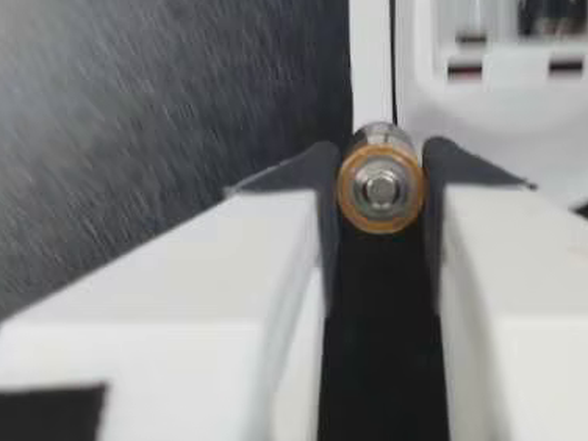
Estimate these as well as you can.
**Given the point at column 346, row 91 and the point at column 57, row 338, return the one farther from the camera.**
point at column 346, row 91

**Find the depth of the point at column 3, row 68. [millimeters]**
230

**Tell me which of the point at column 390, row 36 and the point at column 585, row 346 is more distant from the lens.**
point at column 390, row 36

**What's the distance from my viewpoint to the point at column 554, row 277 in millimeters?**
75

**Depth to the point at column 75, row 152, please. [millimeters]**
231

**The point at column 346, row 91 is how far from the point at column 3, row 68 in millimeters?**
78

